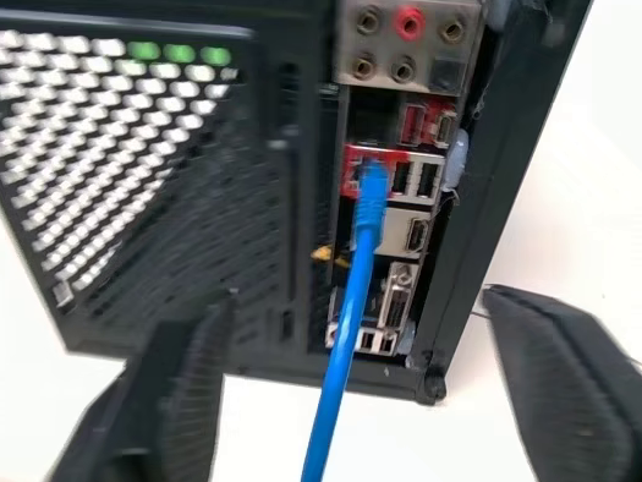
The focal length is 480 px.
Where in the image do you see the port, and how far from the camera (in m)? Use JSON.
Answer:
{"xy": [367, 162], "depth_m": 0.162}

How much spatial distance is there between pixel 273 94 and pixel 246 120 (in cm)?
1.2

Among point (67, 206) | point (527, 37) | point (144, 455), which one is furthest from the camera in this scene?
point (67, 206)

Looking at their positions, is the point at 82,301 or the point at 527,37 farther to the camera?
the point at 82,301

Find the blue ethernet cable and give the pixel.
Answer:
(355, 284)

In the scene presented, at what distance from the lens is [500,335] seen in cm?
9.8

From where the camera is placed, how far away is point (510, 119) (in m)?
0.15

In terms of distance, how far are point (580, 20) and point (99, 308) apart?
0.695 feet

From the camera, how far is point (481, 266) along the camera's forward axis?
182mm

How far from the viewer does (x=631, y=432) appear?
6.1 centimetres

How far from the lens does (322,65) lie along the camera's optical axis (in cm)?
14.4

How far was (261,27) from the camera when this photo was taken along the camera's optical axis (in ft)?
0.45

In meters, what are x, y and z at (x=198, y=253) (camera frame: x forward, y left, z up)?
(0.193, 0.049, -0.005)

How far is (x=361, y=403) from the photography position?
0.762 ft

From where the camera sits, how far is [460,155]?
15.7 cm

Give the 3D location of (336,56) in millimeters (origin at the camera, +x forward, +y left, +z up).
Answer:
(142, -5, 53)

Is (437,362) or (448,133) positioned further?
(437,362)

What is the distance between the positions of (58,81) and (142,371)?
123 millimetres

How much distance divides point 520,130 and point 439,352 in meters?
0.11
